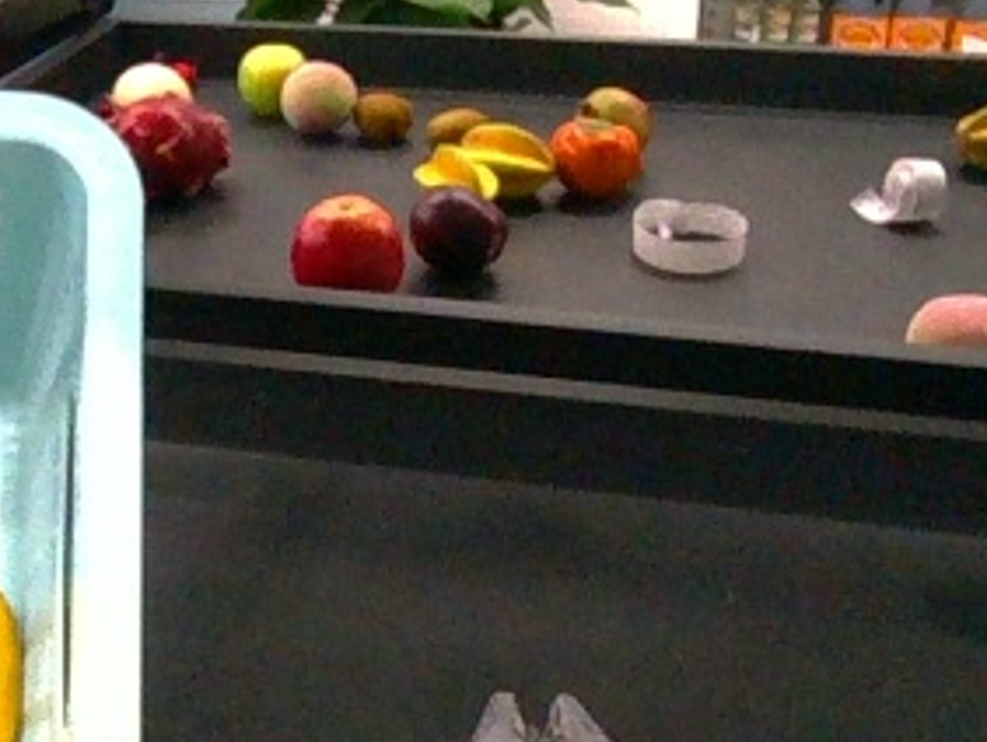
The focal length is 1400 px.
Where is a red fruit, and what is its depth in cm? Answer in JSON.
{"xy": [348, 246], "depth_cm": 112.2}
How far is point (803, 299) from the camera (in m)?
1.13
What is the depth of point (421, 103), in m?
1.55
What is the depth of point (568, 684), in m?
0.74
